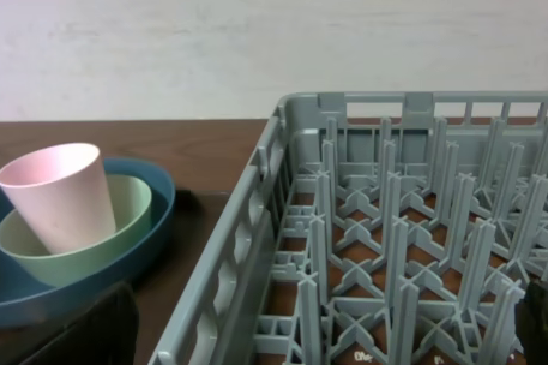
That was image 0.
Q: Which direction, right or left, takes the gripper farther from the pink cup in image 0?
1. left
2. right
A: 2
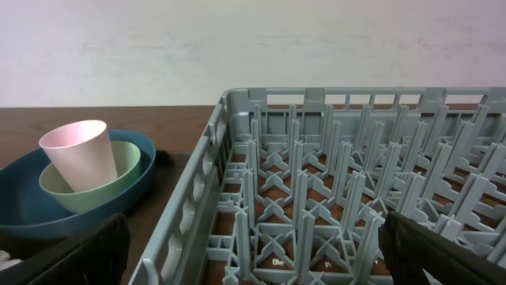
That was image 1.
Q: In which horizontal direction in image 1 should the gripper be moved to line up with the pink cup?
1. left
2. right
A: 1
